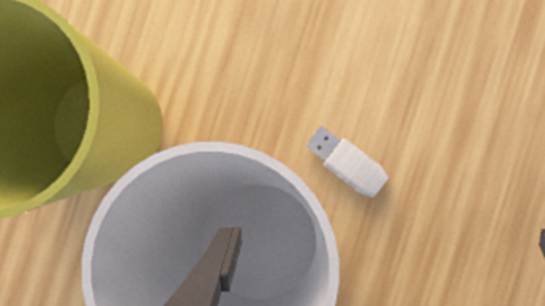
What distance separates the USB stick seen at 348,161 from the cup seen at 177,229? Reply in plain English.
Between the USB stick seen at 348,161 and the cup seen at 177,229, the distance is 81 millimeters.
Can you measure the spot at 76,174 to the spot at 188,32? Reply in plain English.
The direct distance between the spot at 76,174 and the spot at 188,32 works out to 122 millimeters.
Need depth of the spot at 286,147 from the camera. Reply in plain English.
Relative to the camera, the spot at 286,147 sits at a depth of 326 millimeters.
